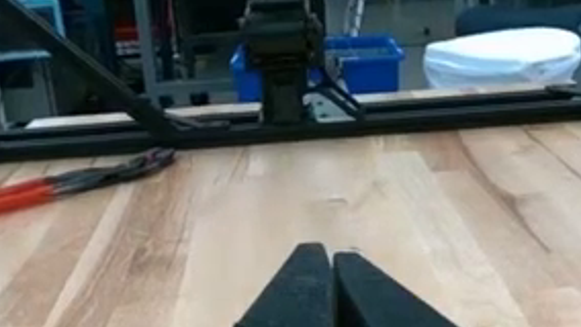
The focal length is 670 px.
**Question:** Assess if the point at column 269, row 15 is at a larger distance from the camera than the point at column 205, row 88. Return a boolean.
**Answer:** false

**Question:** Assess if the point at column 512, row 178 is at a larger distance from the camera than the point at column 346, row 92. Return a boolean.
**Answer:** false

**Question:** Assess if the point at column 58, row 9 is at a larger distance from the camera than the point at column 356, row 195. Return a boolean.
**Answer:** true

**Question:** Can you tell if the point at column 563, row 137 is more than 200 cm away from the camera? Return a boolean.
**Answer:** false

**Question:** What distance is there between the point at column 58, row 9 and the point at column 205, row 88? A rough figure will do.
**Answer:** ~67 cm

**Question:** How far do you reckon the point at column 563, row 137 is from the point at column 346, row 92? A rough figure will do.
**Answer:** ~24 cm

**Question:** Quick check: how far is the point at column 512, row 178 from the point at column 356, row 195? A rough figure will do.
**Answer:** ~15 cm

